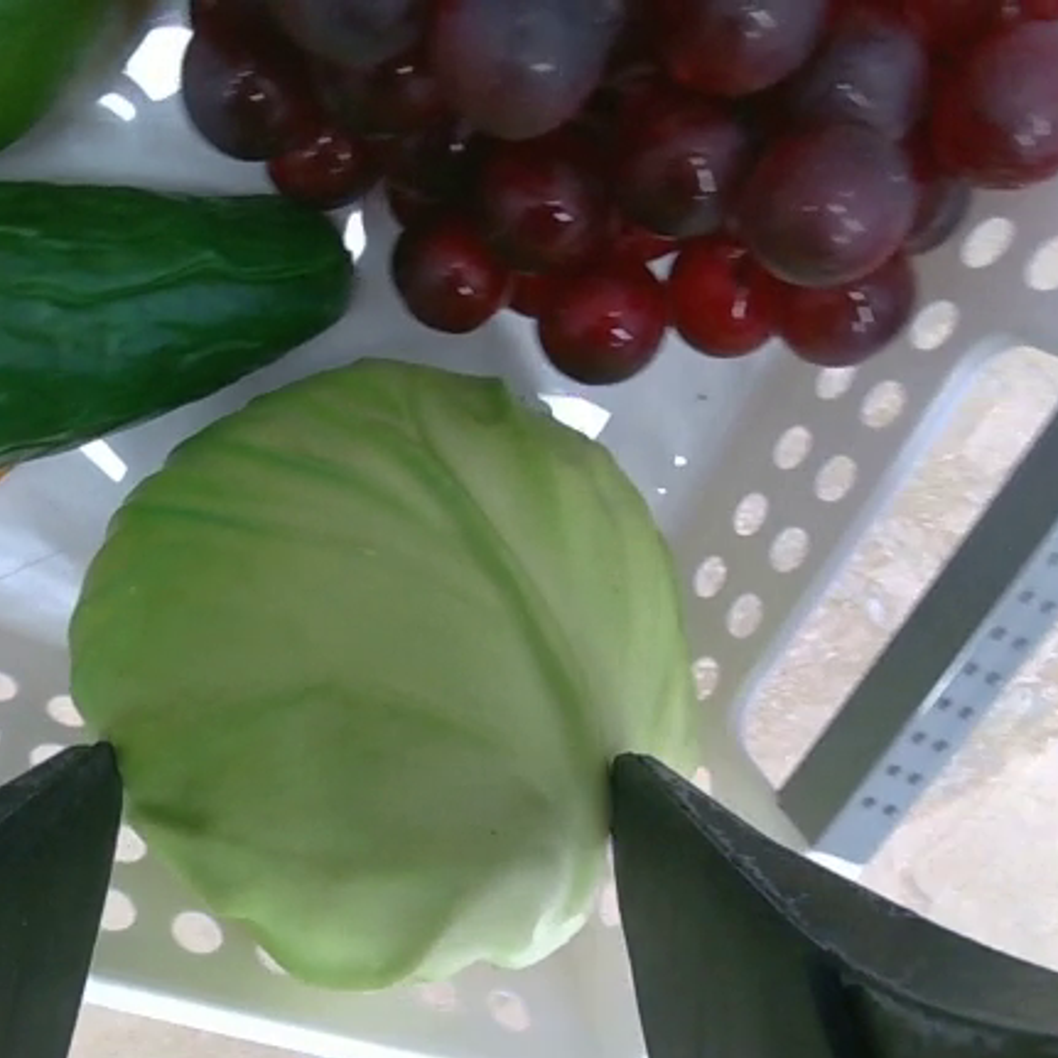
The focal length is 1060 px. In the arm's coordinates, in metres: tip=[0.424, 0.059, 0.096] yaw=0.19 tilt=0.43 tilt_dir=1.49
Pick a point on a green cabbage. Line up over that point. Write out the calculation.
Green cabbage: pixel (376, 627)
Spot straight below the gripper: (364, 768)
Gap right in the picture: about 0.001 m
Gap up in the picture: about 0.024 m
Picture right, in the arm's axes = (cos(yaw), sin(yaw)) = (cos(0.19), sin(0.19)) = (0.982, 0.189)
Picture up, in the arm's axes = (-sin(yaw), cos(yaw)) = (-0.189, 0.982)
Move = gap right * picture right + gap up * picture up = 0.001 * (0.982, 0.189) + 0.024 * (-0.189, 0.982) = (-0.004, 0.024) m
New position = tip + move = (0.424, 0.059) + (-0.004, 0.024) = (0.420, 0.083) m
Length of the move = sqrt((-0.004)^2 + 0.024^2) = 0.024 m
Lined up to begin with (within 0.02 m)? 0.024 >= 0.02, so no
